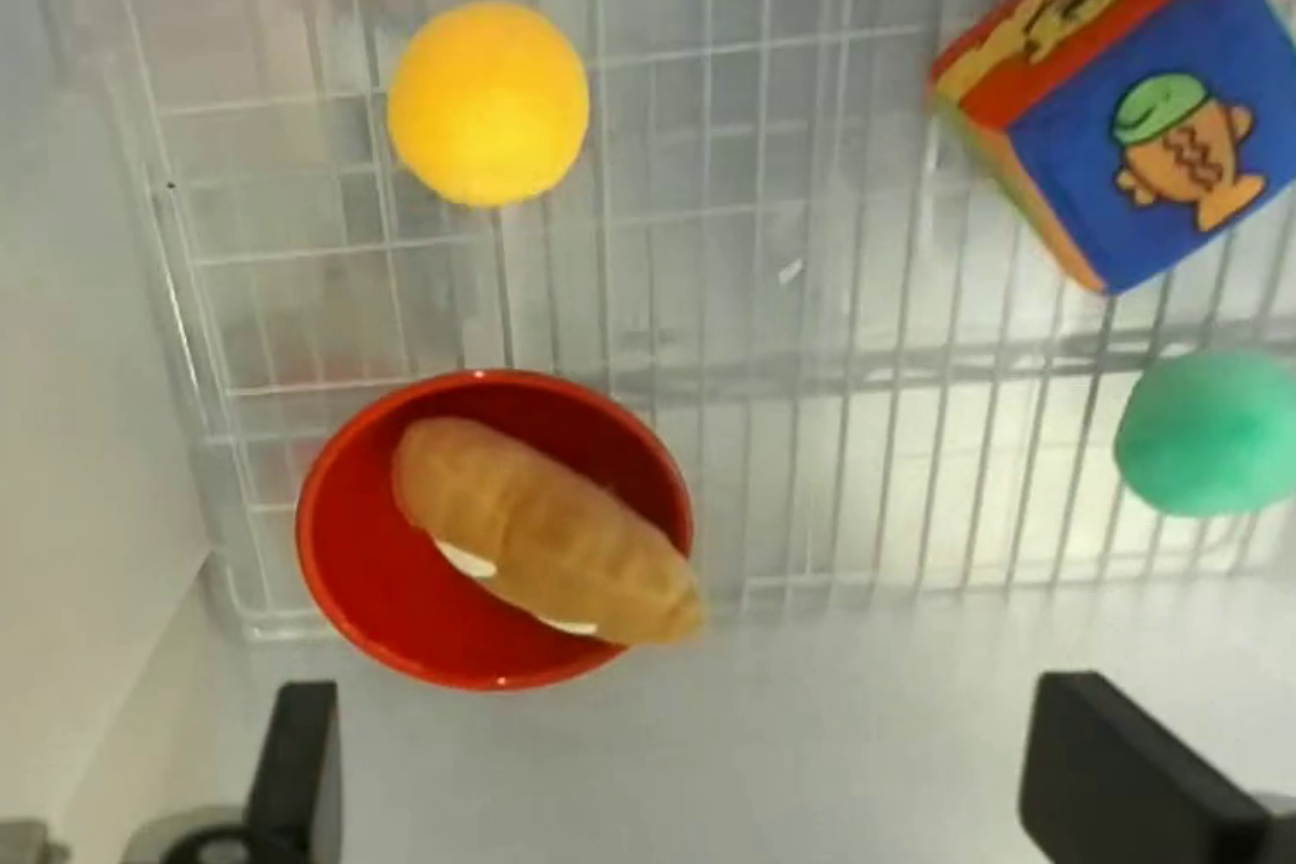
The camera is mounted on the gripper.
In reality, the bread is 5.6cm wide.
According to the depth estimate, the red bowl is 55.6cm from the camera.
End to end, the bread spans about 14.6cm.
